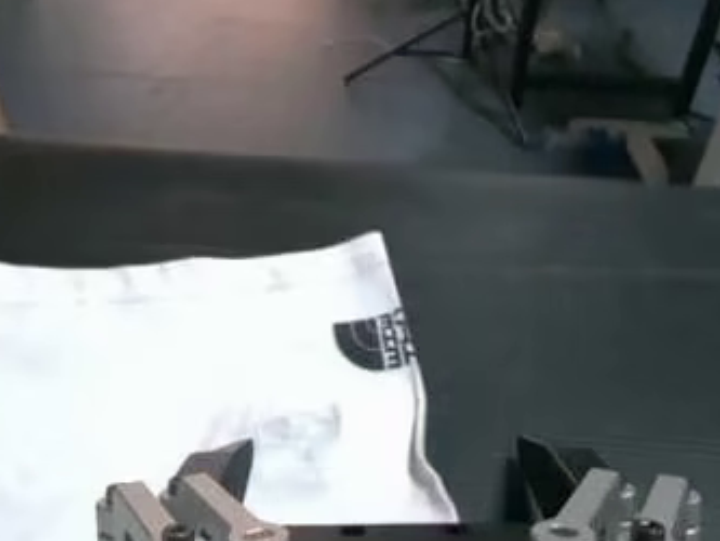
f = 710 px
- the small black logo @ [372, 338] camera distance: 0.26 metres
- deeper object, the surface at [530, 226] vs the surface at [70, 57]: the surface at [70, 57]
- which farther the surface at [148, 122] vs the surface at [137, 55]: the surface at [137, 55]
- the surface at [275, 254] z distance from camera: 0.29 metres
